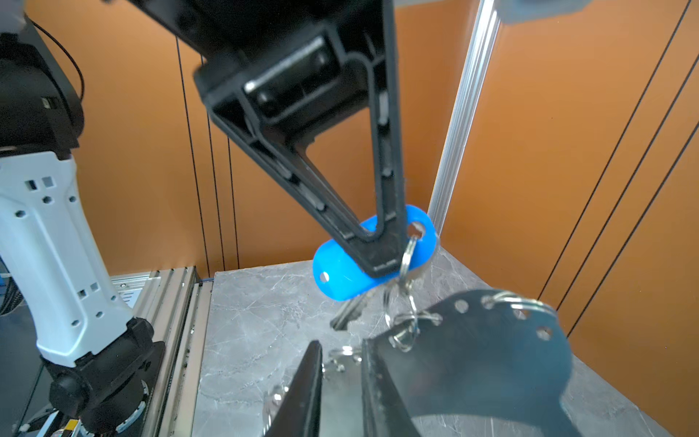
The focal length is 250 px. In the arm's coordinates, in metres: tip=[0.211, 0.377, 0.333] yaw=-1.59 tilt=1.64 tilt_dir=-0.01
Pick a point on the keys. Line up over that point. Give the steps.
Keys: pixel (347, 313)
Going straight down, the gripper lands: below the image
Gap right in the image ≈ 0.004 m
Gap up in the image ≈ 0.009 m
Image right, in the arm's axes = (cos(yaw), sin(yaw)) = (cos(-1.59), sin(-1.59)) = (-0.019, -1.000)
Image up, in the arm's axes = (-sin(yaw), cos(yaw)) = (1.000, -0.019)
Move = gap right × image right + gap up × image up = 0.004 × (-0.019, -1.000) + 0.009 × (1.000, -0.019) = (0.009, -0.004) m
New position = tip + move = (0.211, 0.377) + (0.009, -0.004) = (0.220, 0.373) m
Length of the move = √(0.009² + (-0.004)²) = 0.010 m
Lined up before moving (within 0.02 m)? 0.010 < 0.02, so yes
